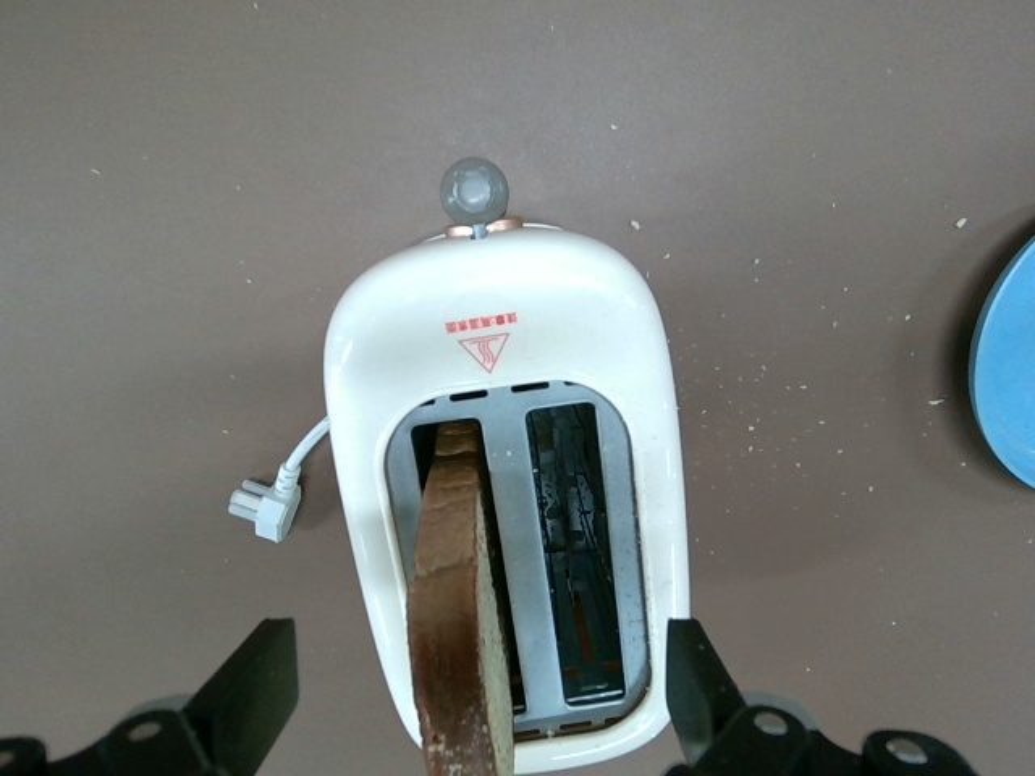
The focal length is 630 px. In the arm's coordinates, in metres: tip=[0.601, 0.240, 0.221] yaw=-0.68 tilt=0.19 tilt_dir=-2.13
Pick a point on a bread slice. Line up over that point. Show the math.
Bread slice: at (461, 607)
Spot straight below the gripper: (485, 593)
Offset right in the picture ≈ -0.006 m
Offset up in the picture ≈ -0.001 m
Picture right, in the arm's axes = (cos(yaw), sin(yaw)) = (cos(-0.68), sin(-0.68)) = (0.778, -0.629)
Picture up, in the arm's axes = (-sin(yaw), cos(yaw)) = (0.629, 0.778)
Move = offset right × picture right + offset up × picture up = -0.006 × (0.778, -0.629) + (-0.001) × (0.629, 0.778) = (-0.005, 0.003) m
Target = tip + move = (0.601, 0.240) + (-0.005, 0.003) = (0.596, 0.243) m
Distance to move = √((-0.005)² + 0.003²) = 0.006 m
Already lined up (within 0.02 m)? 0.006 < 0.02, so yes
